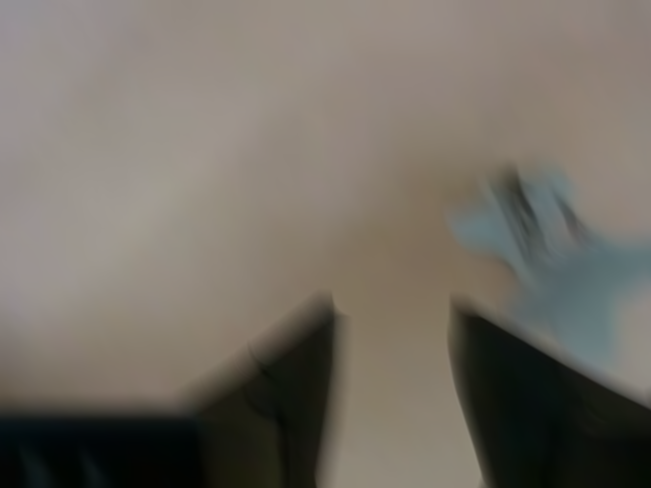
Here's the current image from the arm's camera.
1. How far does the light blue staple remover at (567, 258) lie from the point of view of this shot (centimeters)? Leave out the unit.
12.5
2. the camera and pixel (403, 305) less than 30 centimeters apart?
Yep
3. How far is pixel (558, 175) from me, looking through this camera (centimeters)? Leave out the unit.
12.5
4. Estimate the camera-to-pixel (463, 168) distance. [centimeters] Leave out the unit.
12.9
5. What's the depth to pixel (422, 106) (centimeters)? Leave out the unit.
12.9
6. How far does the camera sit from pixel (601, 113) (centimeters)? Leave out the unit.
12.1
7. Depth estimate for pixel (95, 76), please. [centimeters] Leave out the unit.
14.4
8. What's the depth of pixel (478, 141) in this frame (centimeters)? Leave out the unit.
12.8
